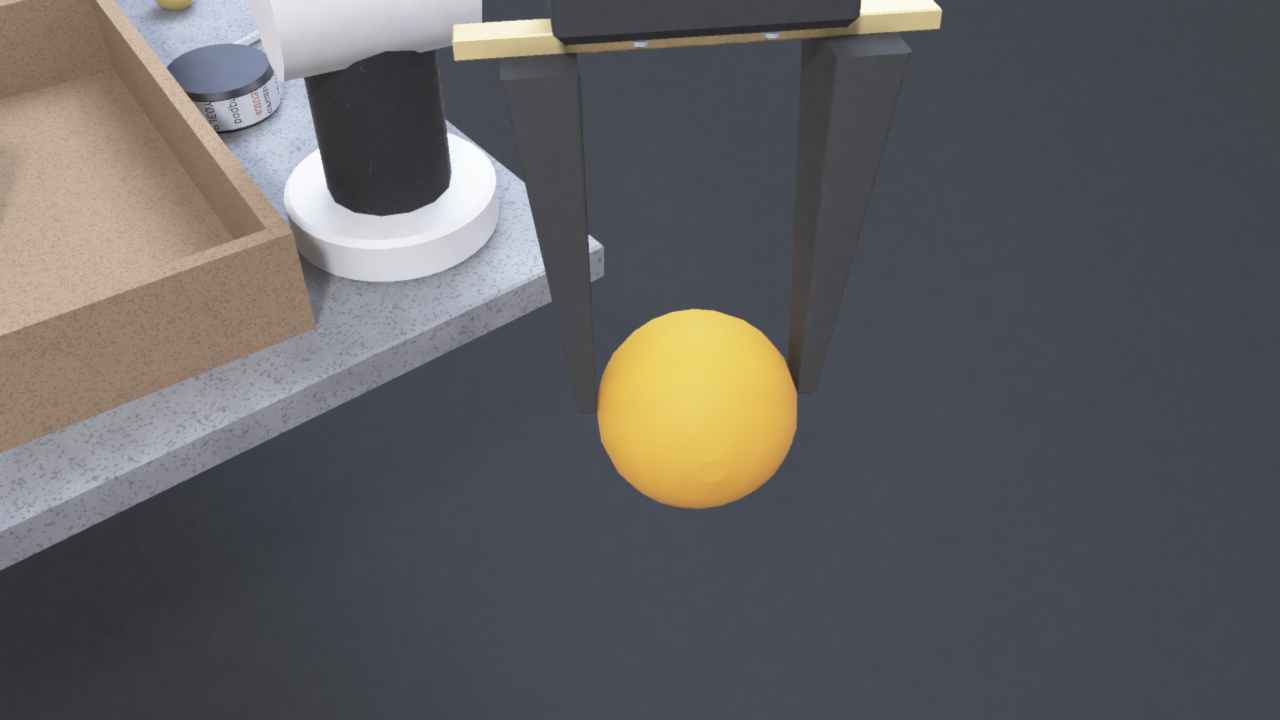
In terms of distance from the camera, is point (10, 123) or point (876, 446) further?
point (876, 446)

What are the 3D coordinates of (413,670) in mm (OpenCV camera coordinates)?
(-254, 348, 1263)

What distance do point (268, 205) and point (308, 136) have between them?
210 millimetres

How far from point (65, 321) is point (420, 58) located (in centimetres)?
25.0

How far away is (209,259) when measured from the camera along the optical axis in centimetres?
63.6

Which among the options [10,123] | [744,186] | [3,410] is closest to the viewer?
[3,410]

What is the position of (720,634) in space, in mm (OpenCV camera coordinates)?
(93, 317, 1302)

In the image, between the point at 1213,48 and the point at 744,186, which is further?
the point at 1213,48

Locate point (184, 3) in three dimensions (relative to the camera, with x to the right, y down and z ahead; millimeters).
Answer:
(-404, -316, 1000)

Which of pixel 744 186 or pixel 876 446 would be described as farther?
pixel 744 186

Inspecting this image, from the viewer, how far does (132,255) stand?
75.2 centimetres

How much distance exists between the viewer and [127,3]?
102.1 cm

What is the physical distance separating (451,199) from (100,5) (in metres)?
0.345

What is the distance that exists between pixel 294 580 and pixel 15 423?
0.763 m

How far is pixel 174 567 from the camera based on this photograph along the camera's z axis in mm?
1359

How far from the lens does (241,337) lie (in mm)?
678

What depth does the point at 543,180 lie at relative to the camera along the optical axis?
0.999 feet

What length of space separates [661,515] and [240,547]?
0.520 metres

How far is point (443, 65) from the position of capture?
88.32 inches

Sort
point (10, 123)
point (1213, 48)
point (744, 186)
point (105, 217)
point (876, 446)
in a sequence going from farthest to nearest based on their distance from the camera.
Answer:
point (1213, 48)
point (744, 186)
point (876, 446)
point (10, 123)
point (105, 217)

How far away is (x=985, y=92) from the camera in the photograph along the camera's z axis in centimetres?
219.7

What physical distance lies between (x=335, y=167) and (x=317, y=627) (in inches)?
29.35

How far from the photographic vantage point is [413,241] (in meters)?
0.720
